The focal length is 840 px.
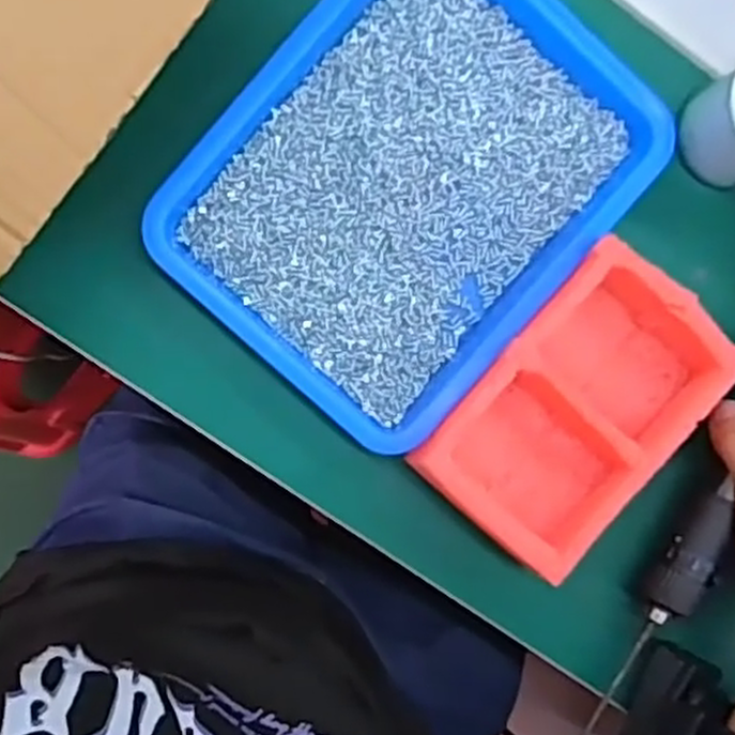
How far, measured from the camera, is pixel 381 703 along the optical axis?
19.20 inches

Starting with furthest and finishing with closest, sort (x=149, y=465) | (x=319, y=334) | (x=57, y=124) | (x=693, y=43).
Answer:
(x=149, y=465) > (x=693, y=43) > (x=319, y=334) > (x=57, y=124)

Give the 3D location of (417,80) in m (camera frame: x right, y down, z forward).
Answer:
(0.022, -0.138, 0.442)

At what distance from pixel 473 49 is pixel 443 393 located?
6.70 inches

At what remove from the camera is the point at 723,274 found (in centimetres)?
46.9

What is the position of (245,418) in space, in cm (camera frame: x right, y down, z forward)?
(-6.7, 2.9, 44.9)

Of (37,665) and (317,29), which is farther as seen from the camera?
(317,29)

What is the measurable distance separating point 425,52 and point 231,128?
0.103 meters

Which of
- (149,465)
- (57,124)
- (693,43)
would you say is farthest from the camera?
(149,465)

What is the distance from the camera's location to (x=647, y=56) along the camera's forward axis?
18.14 inches

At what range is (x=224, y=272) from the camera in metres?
0.420

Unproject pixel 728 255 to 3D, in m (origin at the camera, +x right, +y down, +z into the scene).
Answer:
(0.187, -0.055, 0.473)

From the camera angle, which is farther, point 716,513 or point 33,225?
point 716,513

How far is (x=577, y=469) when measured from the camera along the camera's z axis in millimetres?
442

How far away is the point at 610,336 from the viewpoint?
448 mm

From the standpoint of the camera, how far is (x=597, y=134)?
0.450 meters

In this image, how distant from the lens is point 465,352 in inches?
17.19

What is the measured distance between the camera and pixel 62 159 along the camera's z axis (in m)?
0.315

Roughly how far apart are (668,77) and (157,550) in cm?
38.5

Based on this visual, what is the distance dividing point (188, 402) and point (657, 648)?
28.0 centimetres

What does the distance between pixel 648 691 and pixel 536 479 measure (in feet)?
0.414

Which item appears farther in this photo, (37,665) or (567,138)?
(567,138)

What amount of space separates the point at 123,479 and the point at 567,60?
0.352m
